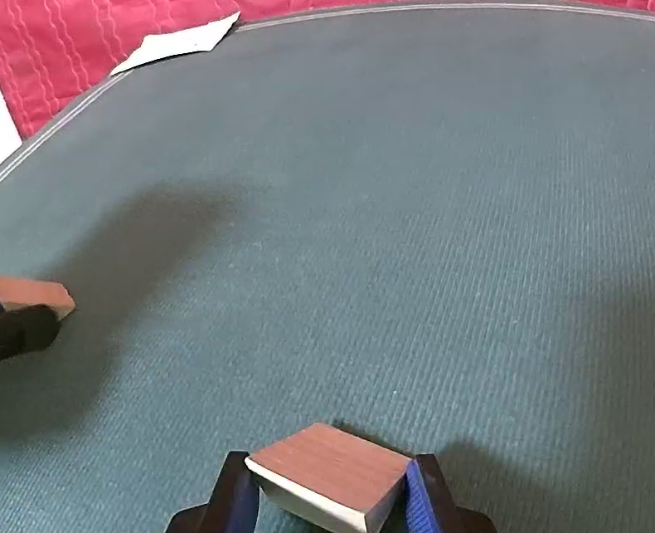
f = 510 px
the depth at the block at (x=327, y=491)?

4.1 inches

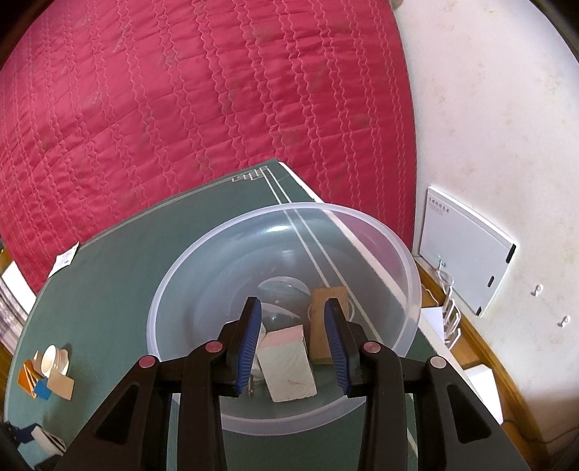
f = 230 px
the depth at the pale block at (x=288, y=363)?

4.8 inches

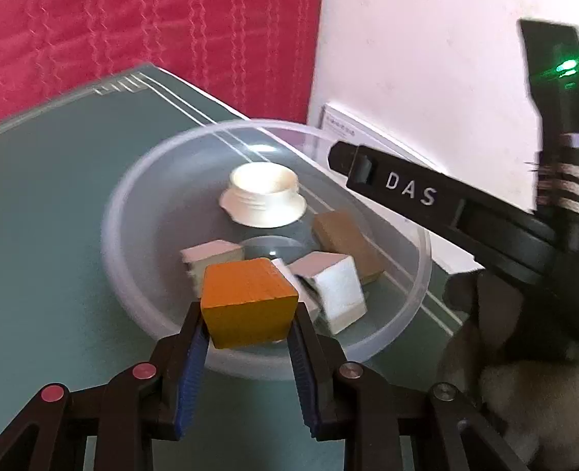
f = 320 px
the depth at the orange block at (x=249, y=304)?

3.8 inches

